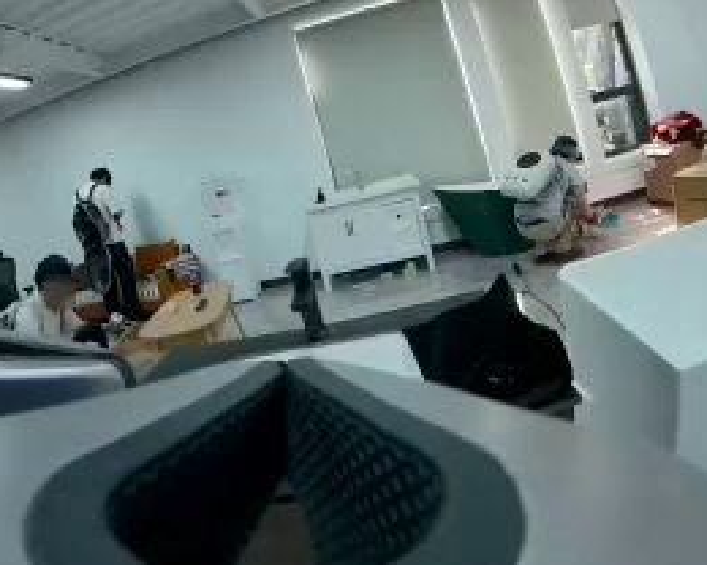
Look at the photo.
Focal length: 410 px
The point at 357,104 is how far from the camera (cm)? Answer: 378.8
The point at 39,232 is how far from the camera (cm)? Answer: 415.2
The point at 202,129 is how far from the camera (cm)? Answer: 382.3
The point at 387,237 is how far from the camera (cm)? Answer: 366.7
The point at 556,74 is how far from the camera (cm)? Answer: 367.8
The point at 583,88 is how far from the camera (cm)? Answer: 367.9
